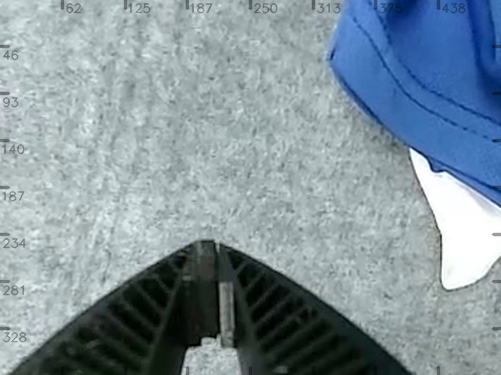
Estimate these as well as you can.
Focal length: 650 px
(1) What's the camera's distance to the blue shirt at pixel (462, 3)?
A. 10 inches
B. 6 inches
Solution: B.
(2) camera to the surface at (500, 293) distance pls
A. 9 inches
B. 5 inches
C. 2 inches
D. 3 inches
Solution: A.
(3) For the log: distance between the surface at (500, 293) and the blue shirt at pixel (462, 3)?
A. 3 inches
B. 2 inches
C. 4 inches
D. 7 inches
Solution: C.
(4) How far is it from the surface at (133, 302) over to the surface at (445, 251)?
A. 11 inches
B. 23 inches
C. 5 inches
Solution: C.
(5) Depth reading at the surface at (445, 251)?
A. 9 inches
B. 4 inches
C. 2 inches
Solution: A.
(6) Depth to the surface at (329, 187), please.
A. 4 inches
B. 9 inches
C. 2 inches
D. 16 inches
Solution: B.
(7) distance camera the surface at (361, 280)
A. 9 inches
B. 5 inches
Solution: A.
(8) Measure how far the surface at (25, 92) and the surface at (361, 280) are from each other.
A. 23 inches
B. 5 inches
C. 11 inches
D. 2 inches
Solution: B.
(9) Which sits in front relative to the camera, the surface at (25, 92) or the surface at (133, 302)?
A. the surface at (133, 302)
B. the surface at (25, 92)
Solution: A.
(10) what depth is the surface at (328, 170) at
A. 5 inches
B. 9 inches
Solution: B.
